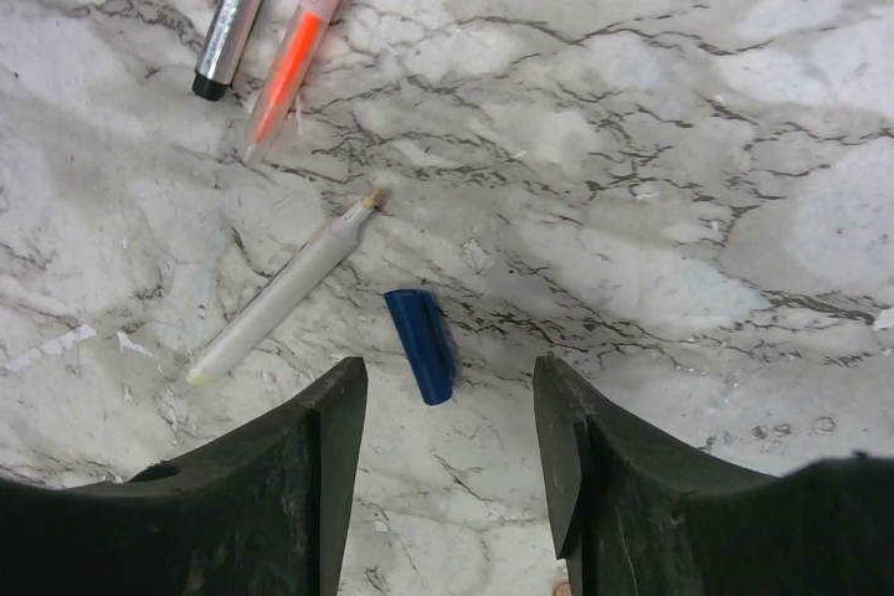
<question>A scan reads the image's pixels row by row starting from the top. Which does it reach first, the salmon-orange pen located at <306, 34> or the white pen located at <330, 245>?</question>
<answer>the salmon-orange pen</answer>
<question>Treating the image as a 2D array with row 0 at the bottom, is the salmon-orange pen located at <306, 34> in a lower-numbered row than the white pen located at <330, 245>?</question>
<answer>no</answer>
